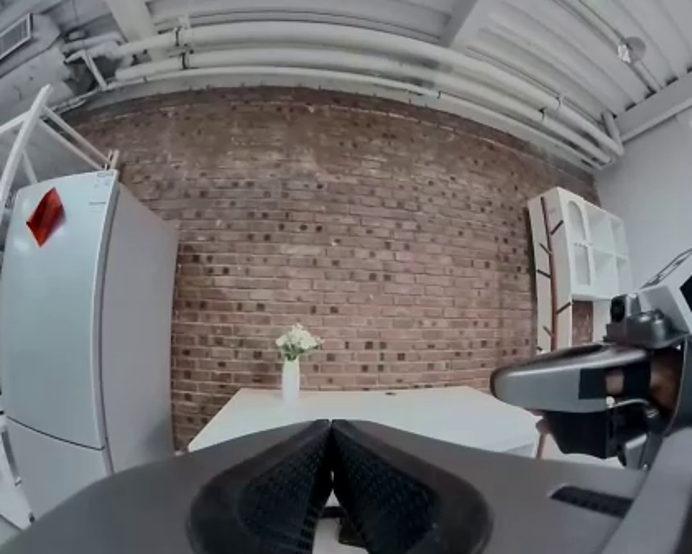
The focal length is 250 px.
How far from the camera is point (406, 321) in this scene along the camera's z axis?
1291mm

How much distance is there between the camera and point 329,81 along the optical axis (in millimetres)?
1404

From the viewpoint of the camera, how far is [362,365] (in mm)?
1210

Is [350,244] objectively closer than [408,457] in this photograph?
No

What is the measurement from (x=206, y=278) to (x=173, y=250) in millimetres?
211

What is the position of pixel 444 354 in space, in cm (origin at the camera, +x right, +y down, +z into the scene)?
(55.7, 42.6, 130.4)

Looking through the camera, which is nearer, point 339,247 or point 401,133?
point 339,247

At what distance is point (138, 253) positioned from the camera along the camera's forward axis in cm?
74.3

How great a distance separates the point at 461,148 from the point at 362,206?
900 millimetres

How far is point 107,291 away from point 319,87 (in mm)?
1659

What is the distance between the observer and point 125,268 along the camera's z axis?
666 mm

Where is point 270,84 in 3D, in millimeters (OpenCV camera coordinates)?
(-473, -1274, 1382)

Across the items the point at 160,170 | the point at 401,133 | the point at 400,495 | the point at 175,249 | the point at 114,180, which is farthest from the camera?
the point at 401,133

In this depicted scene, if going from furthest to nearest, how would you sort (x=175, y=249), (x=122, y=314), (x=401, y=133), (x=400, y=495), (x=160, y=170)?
(x=401, y=133)
(x=160, y=170)
(x=175, y=249)
(x=122, y=314)
(x=400, y=495)

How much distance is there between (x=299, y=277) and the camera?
4.011 feet

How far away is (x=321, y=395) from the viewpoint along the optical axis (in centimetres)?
108.0

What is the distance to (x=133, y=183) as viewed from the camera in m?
1.133

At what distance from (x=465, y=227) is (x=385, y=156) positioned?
0.649 metres

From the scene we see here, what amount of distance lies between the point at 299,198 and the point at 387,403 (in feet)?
3.625

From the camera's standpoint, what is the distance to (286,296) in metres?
1.195

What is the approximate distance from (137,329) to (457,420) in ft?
4.096

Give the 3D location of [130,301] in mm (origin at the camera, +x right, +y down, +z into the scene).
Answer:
(-756, 73, 696)

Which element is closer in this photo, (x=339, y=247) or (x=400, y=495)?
(x=400, y=495)
